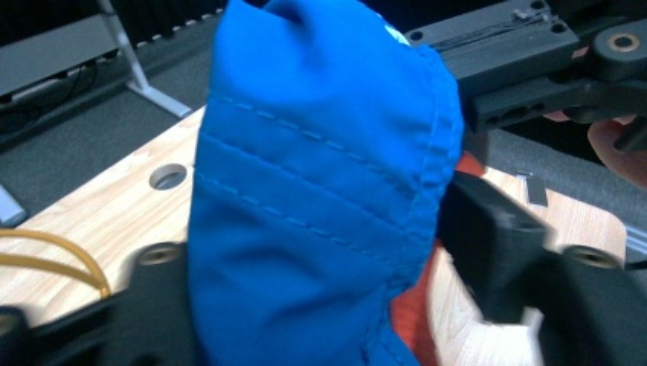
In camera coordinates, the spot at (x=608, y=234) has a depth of 367 mm.
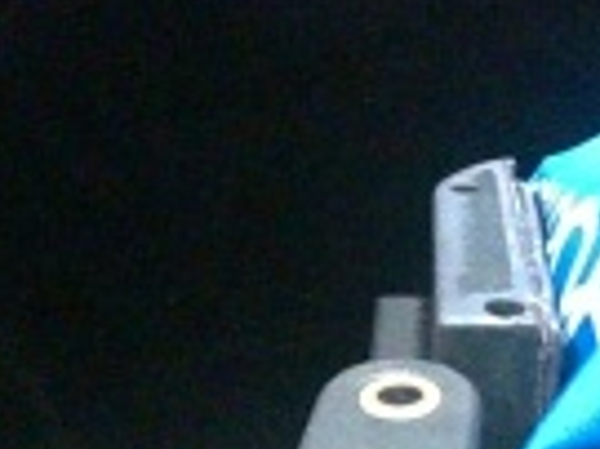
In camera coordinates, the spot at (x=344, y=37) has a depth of 1315 mm.
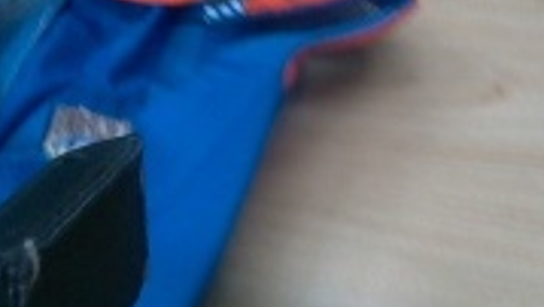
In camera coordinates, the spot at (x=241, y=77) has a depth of 220 mm.
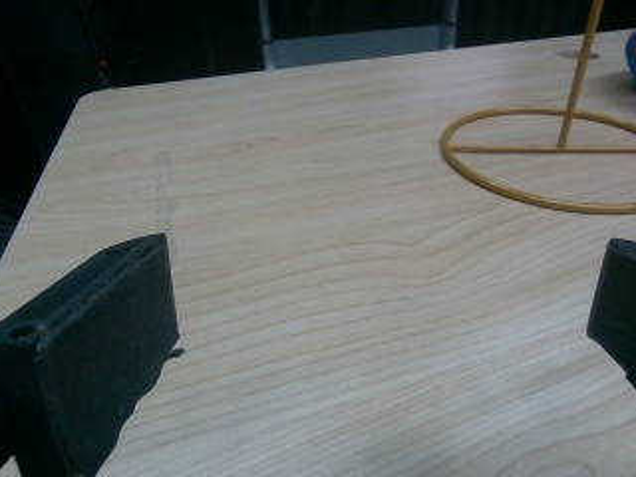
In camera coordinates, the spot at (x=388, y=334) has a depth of 170 mm.
